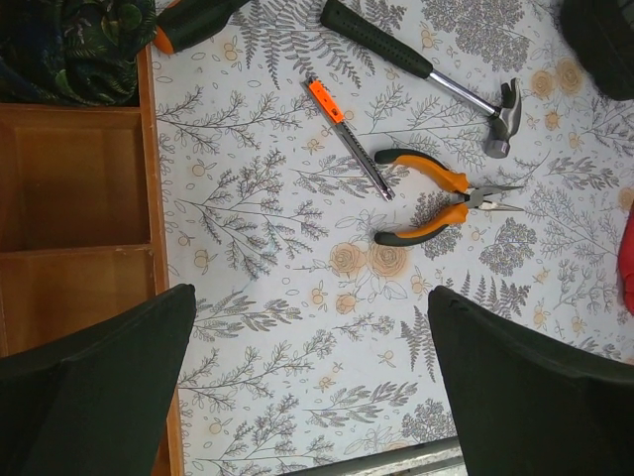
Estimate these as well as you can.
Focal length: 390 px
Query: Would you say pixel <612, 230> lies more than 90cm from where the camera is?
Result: No.
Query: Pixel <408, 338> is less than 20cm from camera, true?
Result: No.
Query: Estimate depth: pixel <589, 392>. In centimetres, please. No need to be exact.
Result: 6
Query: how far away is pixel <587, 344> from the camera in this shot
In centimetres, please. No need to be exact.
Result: 43
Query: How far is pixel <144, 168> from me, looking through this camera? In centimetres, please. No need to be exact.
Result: 27
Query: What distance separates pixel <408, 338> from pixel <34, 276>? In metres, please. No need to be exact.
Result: 0.30
